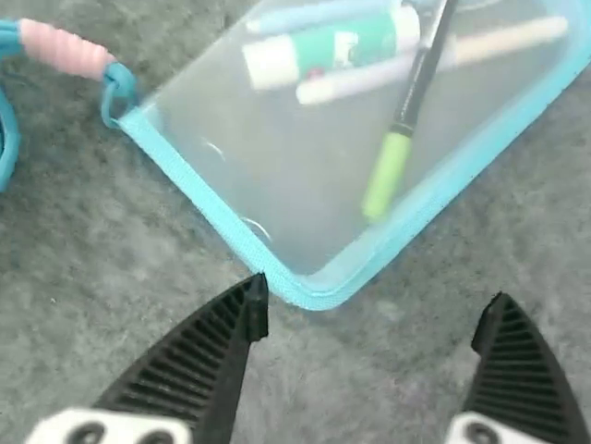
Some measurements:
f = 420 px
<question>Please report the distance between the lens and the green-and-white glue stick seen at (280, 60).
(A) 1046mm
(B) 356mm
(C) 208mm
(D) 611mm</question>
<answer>(C)</answer>
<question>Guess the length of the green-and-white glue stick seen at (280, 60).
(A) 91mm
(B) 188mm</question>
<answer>(A)</answer>
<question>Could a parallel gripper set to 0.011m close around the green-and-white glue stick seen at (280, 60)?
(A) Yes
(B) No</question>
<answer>(B)</answer>
